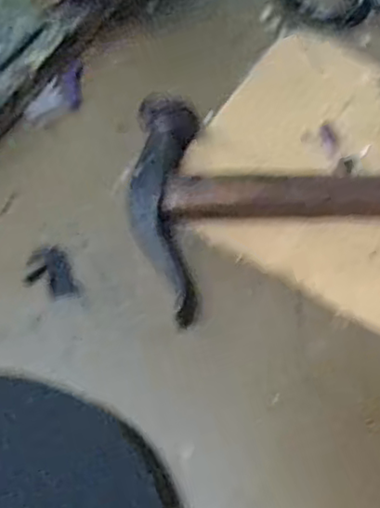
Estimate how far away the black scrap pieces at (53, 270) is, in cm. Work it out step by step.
Opposite edges: (23, 281), (76, 281)
Physical span ~ 2.6 cm
Apparent span = 76 - 23 = 53 px
Focal length ~ 670 px
Distance from the camera = focal length * physical span / apparent span = 670 * 2.6 / 53 = 32.9 cm
